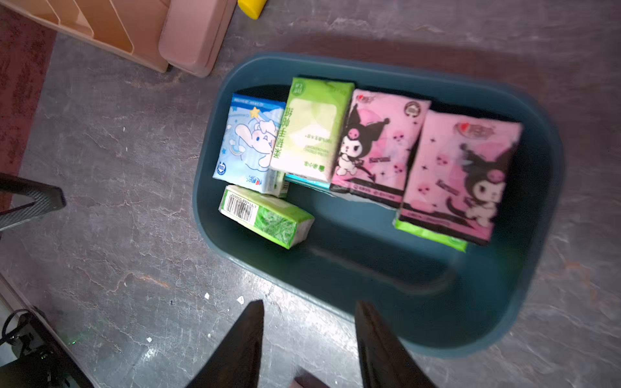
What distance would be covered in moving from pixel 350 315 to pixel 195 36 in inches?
12.11

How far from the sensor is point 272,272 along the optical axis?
0.173 m

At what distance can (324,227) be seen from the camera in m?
0.222

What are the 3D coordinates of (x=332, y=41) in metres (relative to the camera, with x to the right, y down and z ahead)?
(0.027, -0.146, 0.229)

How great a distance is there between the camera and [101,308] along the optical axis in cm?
32.6

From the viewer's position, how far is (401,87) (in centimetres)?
15.4

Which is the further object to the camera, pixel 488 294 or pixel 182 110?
pixel 182 110

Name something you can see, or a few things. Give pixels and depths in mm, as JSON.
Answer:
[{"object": "blue pack", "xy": [248, 144], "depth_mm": 184}, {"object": "dark teal storage box", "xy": [420, 302], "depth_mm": 181}, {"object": "flat pink case", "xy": [191, 33], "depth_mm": 251}]

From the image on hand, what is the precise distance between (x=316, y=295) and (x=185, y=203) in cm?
21.3

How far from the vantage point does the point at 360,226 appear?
211mm

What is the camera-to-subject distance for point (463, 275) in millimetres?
175

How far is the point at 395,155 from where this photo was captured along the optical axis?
0.150 metres

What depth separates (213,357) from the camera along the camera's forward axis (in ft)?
0.213

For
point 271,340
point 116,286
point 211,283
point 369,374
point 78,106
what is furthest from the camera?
point 78,106

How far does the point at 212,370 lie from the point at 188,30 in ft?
1.022

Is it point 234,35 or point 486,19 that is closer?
point 486,19

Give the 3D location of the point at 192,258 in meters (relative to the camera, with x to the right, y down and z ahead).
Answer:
(-0.145, 0.082, 0.277)

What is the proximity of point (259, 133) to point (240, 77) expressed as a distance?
0.172ft
